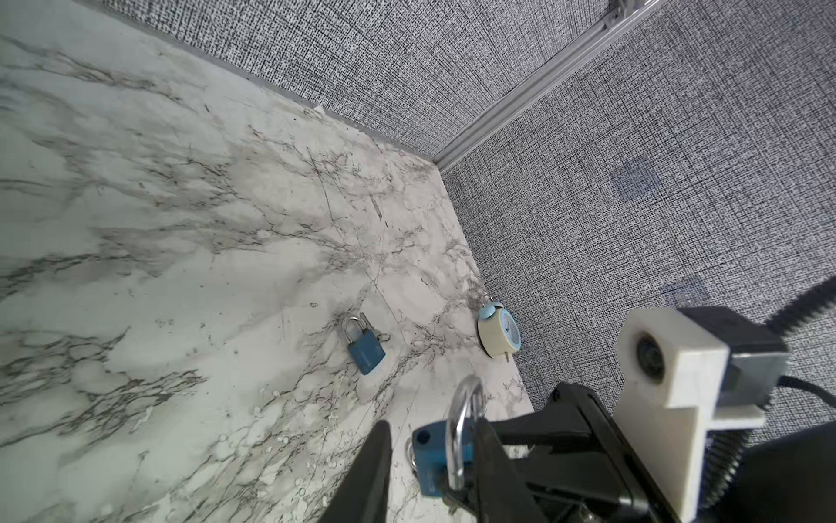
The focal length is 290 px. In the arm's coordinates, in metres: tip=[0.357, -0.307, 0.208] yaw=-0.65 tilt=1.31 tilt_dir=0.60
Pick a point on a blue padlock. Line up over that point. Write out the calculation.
Blue padlock: at (367, 353)
Going straight down, the gripper lands at: (428, 437)
Gap right in the image: about 0.114 m (measured in the arm's xy plane; from this camera angle, the point appears left of the landing spot)
Gap up in the image: about 0.121 m
Image right, in the arm's axes = (cos(yaw), sin(yaw)) = (cos(-0.65), sin(-0.65)) = (0.796, -0.605)
Image up, in the arm's axes = (-sin(yaw), cos(yaw)) = (0.605, 0.796)
Move = gap right * image right + gap up * image up = 0.114 * (0.796, -0.605) + 0.121 * (0.605, 0.796) = (0.164, 0.027) m
Target = tip + move = (0.357, -0.307) + (0.164, 0.027) = (0.521, -0.280) m
Length of the move = sqrt(0.164^2 + 0.027^2) = 0.166 m
Already lined up (within 0.02 m)? 0.166 >= 0.02, so no
